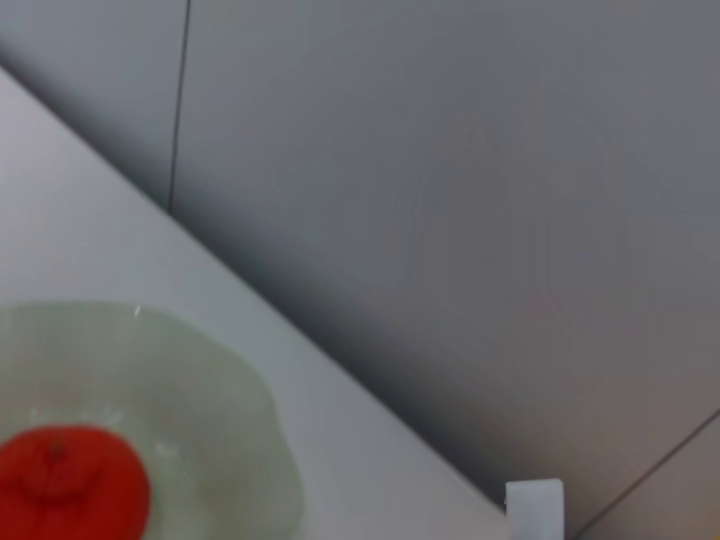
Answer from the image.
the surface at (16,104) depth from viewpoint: 56.0 cm
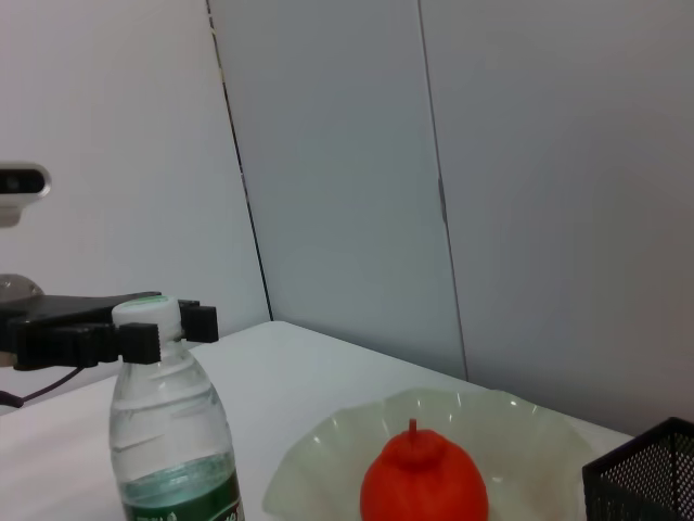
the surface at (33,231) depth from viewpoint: 81.4 cm
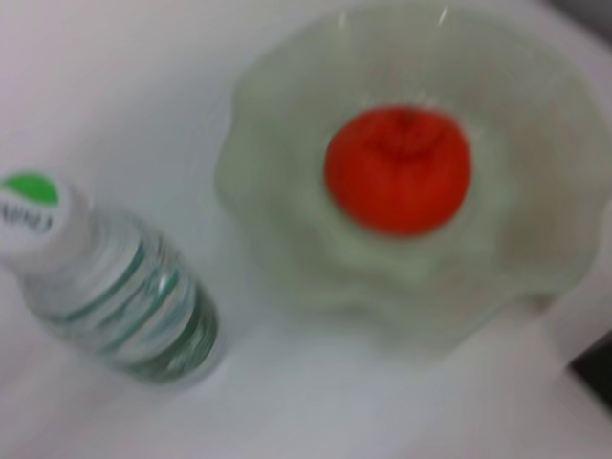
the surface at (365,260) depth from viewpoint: 34.0 cm
